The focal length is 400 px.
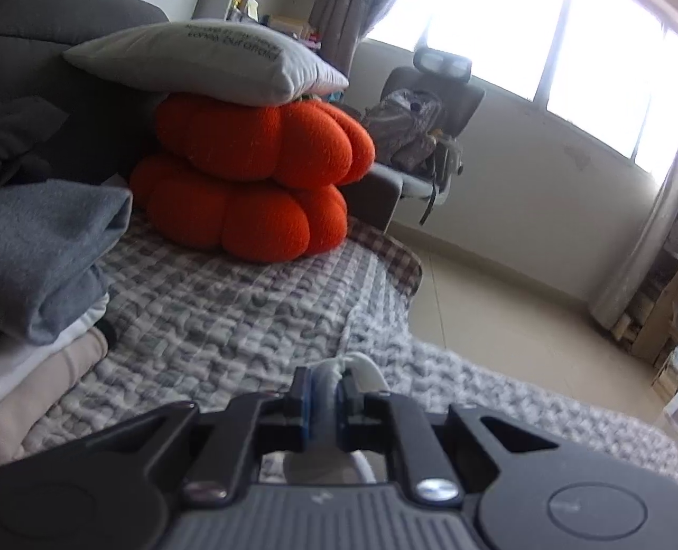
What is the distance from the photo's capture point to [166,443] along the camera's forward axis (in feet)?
0.236

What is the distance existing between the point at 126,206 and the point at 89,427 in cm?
16.3

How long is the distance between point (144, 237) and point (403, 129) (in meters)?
1.274

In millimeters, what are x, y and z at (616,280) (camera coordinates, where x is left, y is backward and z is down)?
(-1736, -2018, 27)

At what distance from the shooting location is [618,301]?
1.989m

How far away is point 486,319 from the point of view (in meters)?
1.689

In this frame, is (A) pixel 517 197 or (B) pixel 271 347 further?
(A) pixel 517 197

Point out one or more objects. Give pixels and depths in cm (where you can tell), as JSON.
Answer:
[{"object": "grey patterned quilt", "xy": [230, 312], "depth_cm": 41.6}, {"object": "bunched white garment", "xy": [352, 370]}]

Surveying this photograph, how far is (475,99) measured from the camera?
157.1cm

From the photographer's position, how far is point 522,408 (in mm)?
397

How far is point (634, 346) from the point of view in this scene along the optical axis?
6.316ft

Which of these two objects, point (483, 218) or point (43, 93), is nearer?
point (43, 93)

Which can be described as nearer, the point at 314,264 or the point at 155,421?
the point at 155,421

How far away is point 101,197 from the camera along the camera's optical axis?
221 millimetres

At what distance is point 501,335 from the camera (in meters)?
1.600

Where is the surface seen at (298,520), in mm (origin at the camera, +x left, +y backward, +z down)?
(6, -54, 39)

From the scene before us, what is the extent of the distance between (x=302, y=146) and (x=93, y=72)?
34.9cm

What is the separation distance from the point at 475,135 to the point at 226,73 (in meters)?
1.961
